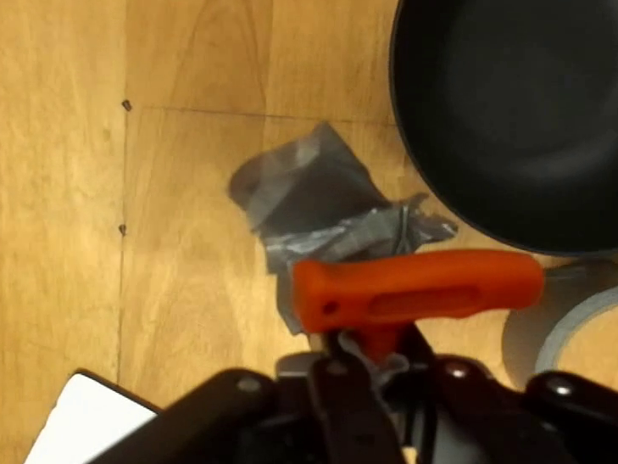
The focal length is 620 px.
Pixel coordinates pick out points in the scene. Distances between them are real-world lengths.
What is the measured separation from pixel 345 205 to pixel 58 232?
233 millimetres

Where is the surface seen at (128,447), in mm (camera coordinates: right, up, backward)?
(-29, -35, -97)

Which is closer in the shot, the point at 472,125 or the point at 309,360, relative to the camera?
the point at 309,360

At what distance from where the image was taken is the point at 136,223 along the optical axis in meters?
0.342

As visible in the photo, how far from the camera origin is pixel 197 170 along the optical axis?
0.338 m

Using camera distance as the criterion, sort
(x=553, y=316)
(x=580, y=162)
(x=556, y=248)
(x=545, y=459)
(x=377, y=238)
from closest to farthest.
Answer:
(x=545, y=459) → (x=377, y=238) → (x=556, y=248) → (x=553, y=316) → (x=580, y=162)

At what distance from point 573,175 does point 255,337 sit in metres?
0.191

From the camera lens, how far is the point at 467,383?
4.91 inches

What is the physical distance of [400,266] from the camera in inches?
5.69

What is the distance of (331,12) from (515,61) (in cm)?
9.7

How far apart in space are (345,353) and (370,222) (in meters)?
0.040

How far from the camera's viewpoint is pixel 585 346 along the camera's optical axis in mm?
371

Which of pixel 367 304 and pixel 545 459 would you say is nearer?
pixel 545 459

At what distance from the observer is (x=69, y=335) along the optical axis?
353mm

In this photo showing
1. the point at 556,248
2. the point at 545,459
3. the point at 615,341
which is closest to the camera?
the point at 545,459

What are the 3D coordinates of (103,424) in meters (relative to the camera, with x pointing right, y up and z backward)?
(-0.123, -0.115, -0.357)

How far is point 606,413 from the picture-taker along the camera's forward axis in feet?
0.380

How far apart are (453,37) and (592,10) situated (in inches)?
2.73

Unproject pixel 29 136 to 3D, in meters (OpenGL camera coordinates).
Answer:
(-0.153, 0.053, -0.330)

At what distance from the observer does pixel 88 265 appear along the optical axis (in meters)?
0.345

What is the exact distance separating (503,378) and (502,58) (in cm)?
17.9

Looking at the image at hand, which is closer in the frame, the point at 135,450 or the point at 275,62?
the point at 135,450

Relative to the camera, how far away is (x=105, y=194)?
0.338 meters
